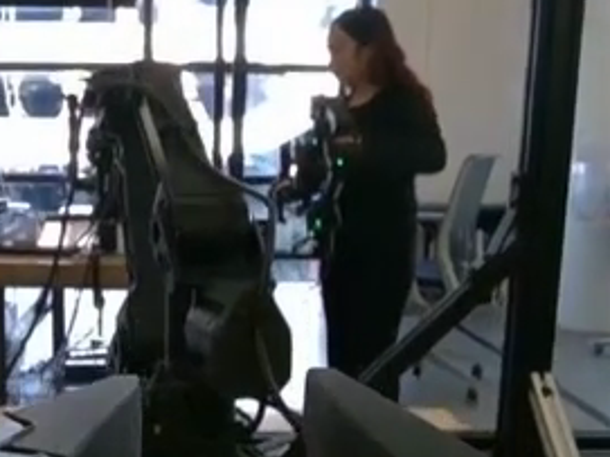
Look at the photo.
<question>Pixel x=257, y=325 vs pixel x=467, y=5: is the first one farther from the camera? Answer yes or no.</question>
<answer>No</answer>
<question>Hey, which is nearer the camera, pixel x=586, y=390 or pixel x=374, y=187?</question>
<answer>pixel x=374, y=187</answer>
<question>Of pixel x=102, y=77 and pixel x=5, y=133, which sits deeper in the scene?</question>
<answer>pixel x=5, y=133</answer>
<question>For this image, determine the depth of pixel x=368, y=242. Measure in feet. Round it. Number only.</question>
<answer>7</answer>
